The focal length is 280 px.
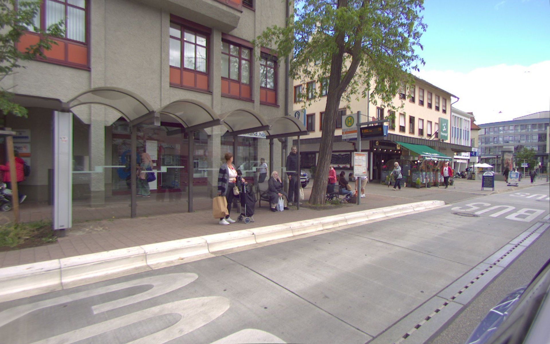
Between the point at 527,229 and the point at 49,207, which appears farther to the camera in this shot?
the point at 49,207

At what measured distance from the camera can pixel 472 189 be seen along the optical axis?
17869mm

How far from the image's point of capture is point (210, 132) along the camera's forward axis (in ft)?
35.9

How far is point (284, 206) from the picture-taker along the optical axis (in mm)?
8965

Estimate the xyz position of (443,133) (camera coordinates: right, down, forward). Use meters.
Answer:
(16.62, -3.29, 27.48)

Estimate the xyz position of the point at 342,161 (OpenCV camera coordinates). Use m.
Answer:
(6.09, -0.57, 24.41)

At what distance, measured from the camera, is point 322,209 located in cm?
884

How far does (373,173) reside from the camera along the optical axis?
74.1 ft

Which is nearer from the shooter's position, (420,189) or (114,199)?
(114,199)

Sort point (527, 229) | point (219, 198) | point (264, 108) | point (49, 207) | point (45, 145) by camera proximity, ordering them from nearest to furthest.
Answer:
point (219, 198) → point (527, 229) → point (49, 207) → point (45, 145) → point (264, 108)

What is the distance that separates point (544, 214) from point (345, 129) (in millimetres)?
7295

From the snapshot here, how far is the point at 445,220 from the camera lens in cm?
796

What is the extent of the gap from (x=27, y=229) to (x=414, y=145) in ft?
73.1

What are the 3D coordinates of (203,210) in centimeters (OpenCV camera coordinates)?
(-196, 117, 820)

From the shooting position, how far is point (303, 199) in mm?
11430

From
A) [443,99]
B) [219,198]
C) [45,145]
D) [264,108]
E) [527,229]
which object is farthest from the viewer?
[443,99]

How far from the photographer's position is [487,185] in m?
18.2

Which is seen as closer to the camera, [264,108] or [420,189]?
[264,108]

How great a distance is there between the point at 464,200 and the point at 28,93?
16.6 m

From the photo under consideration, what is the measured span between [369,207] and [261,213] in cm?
361

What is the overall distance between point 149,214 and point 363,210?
19.4ft

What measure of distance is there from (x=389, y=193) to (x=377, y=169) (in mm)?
10278

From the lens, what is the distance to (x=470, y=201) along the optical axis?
12.5 m
